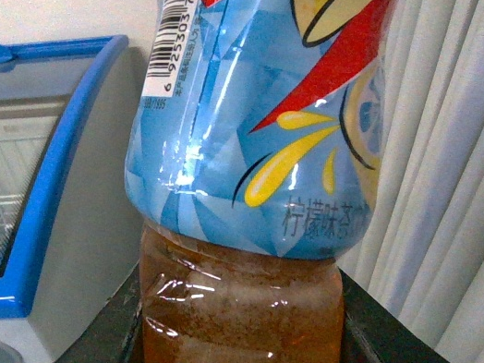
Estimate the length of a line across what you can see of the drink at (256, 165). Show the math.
Actual size ~ 4.9 cm
Opposite edges: (128, 149), (377, 182)
Size in the image = sqrt((377 - 128)**2 + (182 - 149)**2) = 251 px
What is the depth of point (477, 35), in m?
0.295
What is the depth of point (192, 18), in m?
0.067
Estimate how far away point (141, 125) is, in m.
0.072
